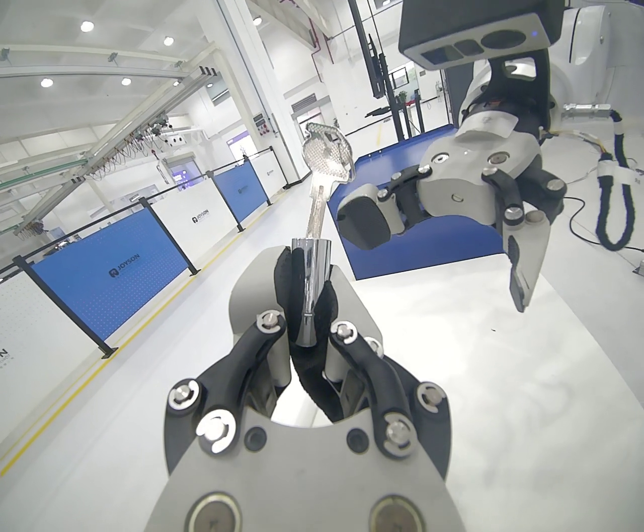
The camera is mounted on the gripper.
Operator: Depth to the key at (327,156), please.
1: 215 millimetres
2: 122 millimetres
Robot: 2
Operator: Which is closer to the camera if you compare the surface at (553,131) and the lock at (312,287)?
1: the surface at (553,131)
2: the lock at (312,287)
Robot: 2
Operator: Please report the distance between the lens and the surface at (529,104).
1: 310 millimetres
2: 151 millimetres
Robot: 2
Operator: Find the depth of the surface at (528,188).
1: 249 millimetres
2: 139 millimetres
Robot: 2
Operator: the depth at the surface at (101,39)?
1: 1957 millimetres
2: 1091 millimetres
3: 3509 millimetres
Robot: 3
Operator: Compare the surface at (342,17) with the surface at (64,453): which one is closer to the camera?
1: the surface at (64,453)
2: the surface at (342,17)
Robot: 1
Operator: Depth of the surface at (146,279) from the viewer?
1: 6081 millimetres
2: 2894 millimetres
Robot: 2
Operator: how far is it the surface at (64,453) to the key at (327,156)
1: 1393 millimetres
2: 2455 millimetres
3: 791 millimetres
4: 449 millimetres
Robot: 2
